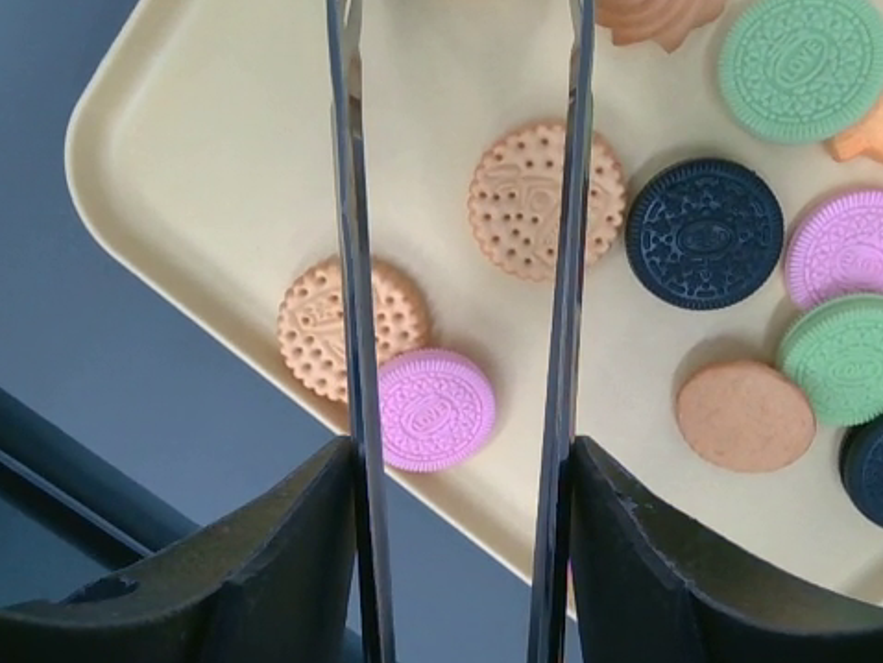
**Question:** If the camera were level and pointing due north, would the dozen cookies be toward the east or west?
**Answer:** East.

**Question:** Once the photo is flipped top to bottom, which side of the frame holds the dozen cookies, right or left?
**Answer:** Right.

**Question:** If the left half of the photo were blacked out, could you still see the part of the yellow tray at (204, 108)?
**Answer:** No.

